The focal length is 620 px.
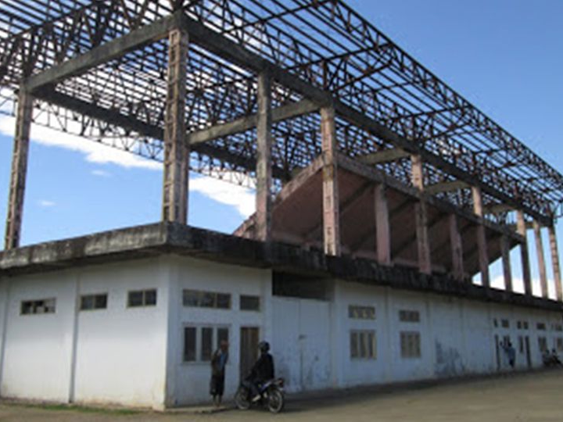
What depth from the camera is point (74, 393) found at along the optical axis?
16874mm

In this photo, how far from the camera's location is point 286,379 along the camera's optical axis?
1850 centimetres

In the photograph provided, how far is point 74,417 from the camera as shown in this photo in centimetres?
1397

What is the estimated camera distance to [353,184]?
25.8 metres

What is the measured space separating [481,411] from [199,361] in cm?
686

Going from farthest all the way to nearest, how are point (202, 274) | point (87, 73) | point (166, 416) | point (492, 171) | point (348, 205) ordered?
point (492, 171) > point (348, 205) > point (87, 73) > point (202, 274) > point (166, 416)

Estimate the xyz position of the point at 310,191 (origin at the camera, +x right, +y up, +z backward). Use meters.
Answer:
(1.21, 0.82, -25.48)

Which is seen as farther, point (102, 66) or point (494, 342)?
point (494, 342)

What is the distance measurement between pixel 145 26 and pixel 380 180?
1186 centimetres

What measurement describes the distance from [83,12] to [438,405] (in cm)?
1571

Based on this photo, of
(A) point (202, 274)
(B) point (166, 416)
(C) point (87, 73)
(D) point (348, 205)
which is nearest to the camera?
(B) point (166, 416)

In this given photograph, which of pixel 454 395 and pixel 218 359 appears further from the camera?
pixel 454 395

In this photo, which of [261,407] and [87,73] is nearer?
[261,407]

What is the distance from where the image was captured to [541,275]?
4108 cm

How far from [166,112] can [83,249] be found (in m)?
4.26

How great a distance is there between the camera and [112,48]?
63.2 ft

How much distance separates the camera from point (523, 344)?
35964mm

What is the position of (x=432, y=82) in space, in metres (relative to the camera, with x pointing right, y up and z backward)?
(6.44, 5.50, -26.47)

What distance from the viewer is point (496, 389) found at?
19904mm

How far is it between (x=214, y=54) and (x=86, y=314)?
8747 mm

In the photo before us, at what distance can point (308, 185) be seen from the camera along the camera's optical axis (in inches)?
980

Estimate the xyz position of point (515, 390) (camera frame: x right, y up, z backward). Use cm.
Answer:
(734, -563, -1940)

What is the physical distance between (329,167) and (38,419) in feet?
43.3
